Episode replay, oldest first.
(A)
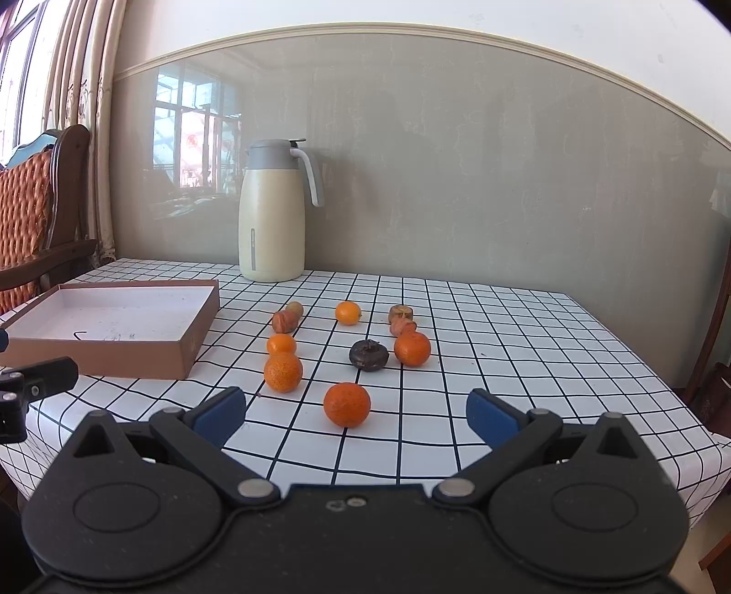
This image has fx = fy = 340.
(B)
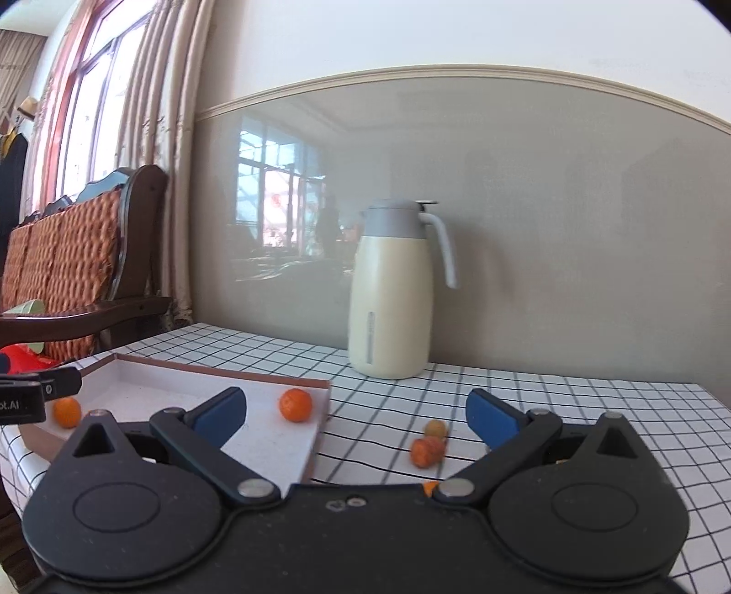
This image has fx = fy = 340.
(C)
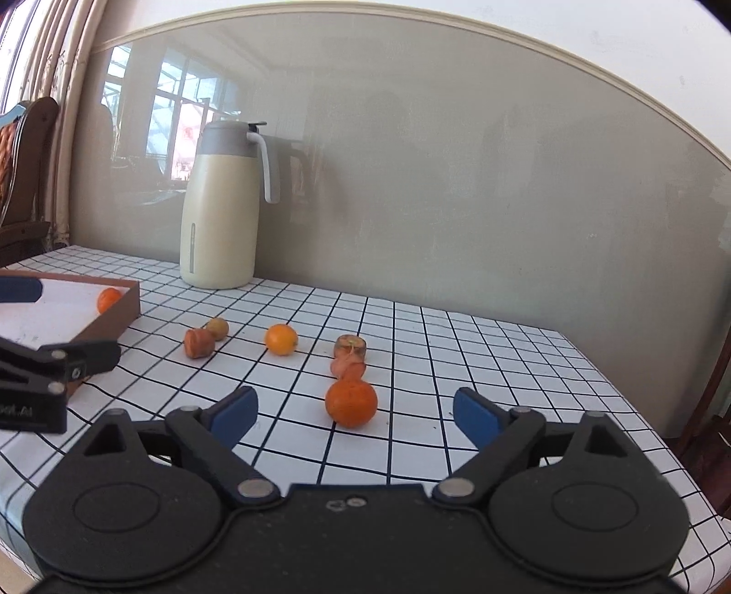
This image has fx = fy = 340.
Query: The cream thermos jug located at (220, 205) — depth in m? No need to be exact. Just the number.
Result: 0.47
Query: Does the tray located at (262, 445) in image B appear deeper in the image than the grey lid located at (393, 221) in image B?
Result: no
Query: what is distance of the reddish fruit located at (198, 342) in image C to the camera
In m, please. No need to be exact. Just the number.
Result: 0.31
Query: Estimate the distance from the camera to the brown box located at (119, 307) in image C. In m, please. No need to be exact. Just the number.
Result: 0.32
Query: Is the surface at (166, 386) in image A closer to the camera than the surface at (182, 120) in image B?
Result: yes
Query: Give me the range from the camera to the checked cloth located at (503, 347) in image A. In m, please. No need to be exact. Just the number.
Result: 0.43
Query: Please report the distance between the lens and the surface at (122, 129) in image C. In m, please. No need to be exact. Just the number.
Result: 0.57
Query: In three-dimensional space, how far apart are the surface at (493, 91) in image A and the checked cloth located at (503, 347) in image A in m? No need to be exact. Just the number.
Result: 0.53
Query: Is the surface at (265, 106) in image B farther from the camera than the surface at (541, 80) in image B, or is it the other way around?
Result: surface at (265, 106) in image B
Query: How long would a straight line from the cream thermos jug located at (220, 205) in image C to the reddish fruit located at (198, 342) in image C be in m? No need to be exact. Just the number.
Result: 0.25
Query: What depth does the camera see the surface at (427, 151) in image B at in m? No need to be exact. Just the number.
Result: 0.57
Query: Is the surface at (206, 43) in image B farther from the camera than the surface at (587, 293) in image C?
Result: yes
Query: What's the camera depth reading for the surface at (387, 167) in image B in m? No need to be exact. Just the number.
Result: 0.60
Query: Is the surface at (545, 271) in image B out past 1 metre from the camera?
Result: no
